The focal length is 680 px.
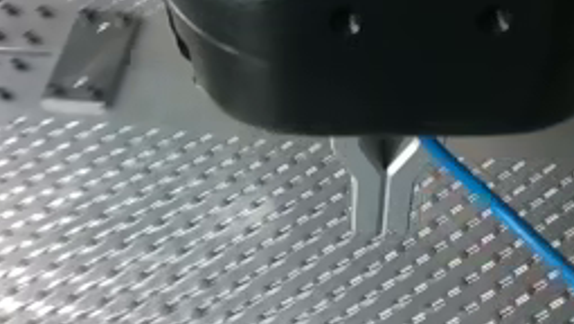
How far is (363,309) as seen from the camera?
407 millimetres

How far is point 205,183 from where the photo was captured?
472 mm

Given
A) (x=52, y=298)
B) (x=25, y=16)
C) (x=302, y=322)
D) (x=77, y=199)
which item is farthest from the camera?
(x=25, y=16)

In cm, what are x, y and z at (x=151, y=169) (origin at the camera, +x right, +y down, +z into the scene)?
(-9.4, 0.6, 48.5)

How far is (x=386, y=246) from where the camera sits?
430mm

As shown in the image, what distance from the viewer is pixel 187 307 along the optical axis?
42.0cm

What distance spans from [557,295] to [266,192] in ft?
0.643

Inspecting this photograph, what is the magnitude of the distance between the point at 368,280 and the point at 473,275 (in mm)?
65

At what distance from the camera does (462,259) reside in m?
0.419

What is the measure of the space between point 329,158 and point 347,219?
0.167ft

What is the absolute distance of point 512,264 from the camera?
1.356 feet

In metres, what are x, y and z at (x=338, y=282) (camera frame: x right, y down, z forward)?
(0.032, 0.075, 0.419)

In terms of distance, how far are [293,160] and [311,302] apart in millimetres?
109

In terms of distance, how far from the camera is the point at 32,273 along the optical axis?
17.50 inches

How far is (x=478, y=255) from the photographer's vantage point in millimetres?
420

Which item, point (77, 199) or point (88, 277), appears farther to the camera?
point (77, 199)

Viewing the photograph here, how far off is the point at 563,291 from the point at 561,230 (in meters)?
0.042

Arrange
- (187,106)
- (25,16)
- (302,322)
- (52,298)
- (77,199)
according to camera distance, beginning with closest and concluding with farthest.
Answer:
(302,322), (52,298), (77,199), (187,106), (25,16)

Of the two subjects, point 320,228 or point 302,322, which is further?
point 320,228

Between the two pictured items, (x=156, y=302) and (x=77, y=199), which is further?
(x=77, y=199)

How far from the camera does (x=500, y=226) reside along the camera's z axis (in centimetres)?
42.9

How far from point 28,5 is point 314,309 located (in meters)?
0.367

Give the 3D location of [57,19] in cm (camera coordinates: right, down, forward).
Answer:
(-18.7, -11.6, 58.0)
